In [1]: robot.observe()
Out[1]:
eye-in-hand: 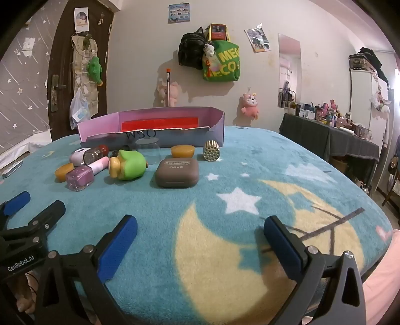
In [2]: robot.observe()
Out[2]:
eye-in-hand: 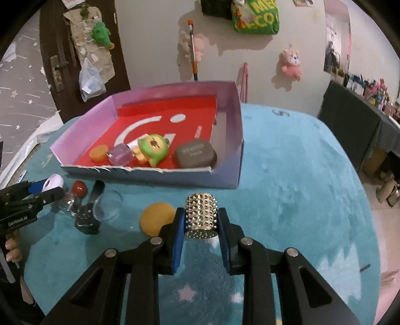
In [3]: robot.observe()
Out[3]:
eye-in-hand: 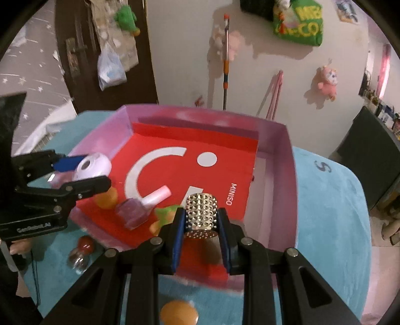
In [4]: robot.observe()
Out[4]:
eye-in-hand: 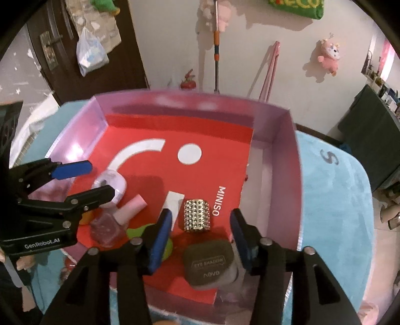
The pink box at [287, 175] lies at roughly 13.2 cm from the camera.
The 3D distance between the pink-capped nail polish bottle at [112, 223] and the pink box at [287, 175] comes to 18.9 cm.
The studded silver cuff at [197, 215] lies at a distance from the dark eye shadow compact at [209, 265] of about 4.9 cm.
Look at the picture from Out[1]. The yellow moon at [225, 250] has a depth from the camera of 9.3 cm.
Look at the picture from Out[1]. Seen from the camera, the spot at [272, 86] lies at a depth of 121.5 cm.
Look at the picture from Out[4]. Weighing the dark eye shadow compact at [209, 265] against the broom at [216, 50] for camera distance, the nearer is the dark eye shadow compact.
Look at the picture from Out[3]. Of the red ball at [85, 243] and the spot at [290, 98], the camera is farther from the spot at [290, 98].
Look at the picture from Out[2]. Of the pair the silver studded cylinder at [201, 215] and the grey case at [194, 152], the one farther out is the grey case.
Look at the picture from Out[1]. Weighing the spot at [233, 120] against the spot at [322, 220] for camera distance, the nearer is the spot at [322, 220].
